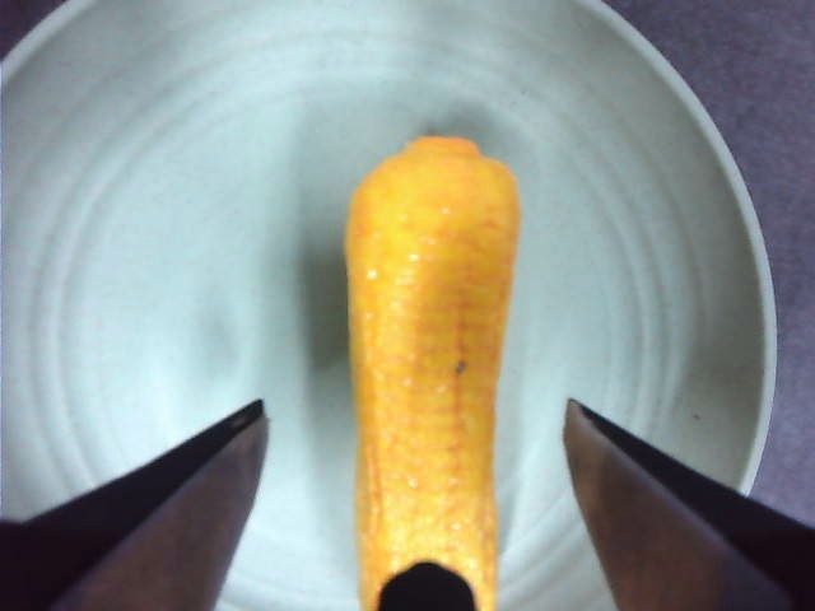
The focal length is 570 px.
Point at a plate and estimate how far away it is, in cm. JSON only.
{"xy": [191, 140], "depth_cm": 14.8}
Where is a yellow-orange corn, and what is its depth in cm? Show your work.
Location: (431, 234)
Edge pixels: (411, 566), (438, 137)
Apparent span = √((438 − 411)² + (566 − 137)²) = 430 px
Actual span ≈ 9.8 cm
Distance = focal length × actual span / apparent span = 570 × 9.8 / 430 = 13.0 cm
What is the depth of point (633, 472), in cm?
9.7
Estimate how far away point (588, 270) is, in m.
0.162
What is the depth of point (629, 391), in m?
0.166
